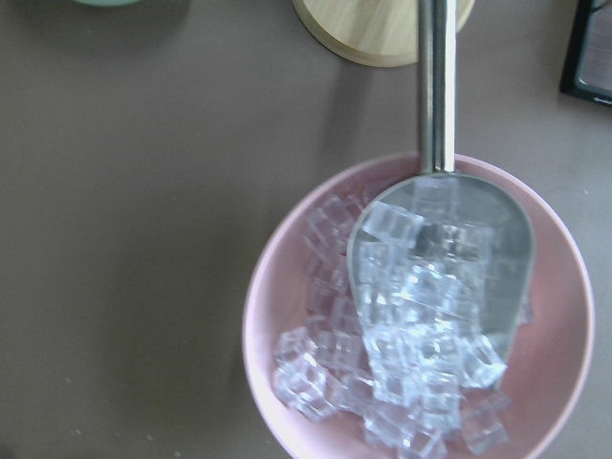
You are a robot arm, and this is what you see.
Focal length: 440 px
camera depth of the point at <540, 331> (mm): 288
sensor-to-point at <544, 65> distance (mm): 357
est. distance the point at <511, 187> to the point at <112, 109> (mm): 281
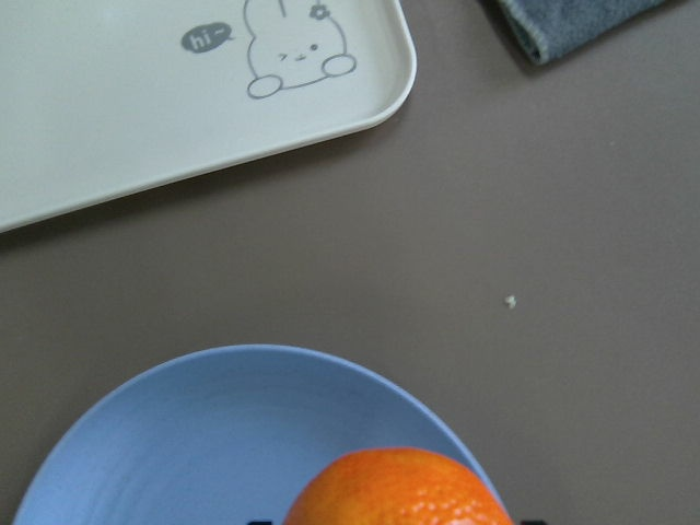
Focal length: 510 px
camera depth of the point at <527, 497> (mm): 233
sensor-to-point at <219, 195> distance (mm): 266
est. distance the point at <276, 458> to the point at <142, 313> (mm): 100
